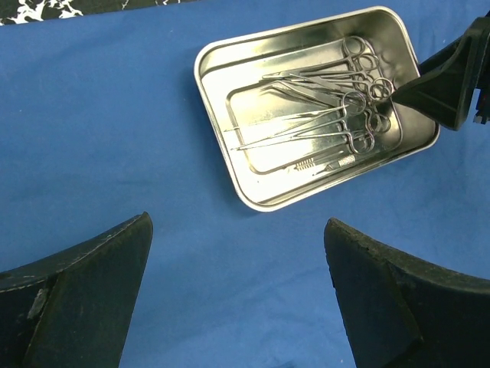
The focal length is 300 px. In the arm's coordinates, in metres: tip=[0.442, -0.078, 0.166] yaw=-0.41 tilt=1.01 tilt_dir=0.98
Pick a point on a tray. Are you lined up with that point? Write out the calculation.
Tray: pixel (276, 175)
Where the gripper would land, going straight down: (197, 221)
Error right in the picture ≈ 0.082 m
Error up in the picture ≈ 0.048 m
Picture right, in the arm's axes = (cos(yaw), sin(yaw)) = (cos(-0.41), sin(-0.41)) = (0.917, -0.399)
Picture up, in the arm's axes = (-sin(yaw), cos(yaw)) = (0.399, 0.917)
Move = error right * picture right + error up * picture up = 0.082 * (0.917, -0.399) + 0.048 * (0.399, 0.917) = (0.094, 0.011) m
Goal = tip + move = (0.442, -0.078) + (0.094, 0.011) = (0.536, -0.067) m
Distance to move = sqrt(0.094^2 + 0.011^2) = 0.095 m
Lined up (within 0.02 m)? 0.095 >= 0.02, so no
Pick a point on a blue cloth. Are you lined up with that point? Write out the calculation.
Blue cloth: pixel (108, 141)
Where the gripper would land, going straight down: (197, 221)
Error right in the picture ≈ -0.083 m
Error up in the picture ≈ 0.074 m
Picture right, in the arm's axes = (cos(yaw), sin(yaw)) = (cos(-0.41), sin(-0.41)) = (0.917, -0.399)
Picture up, in the arm's axes = (-sin(yaw), cos(yaw)) = (0.399, 0.917)
Move = error right * picture right + error up * picture up = -0.083 * (0.917, -0.399) + 0.074 * (0.399, 0.917) = (-0.047, 0.101) m
Goal = tip + move = (0.442, -0.078) + (-0.047, 0.101) = (0.395, 0.023) m
Distance to move = sqrt((-0.047)^2 + 0.101^2) = 0.111 m
Lined up (within 0.02 m)? 0.111 >= 0.02, so no
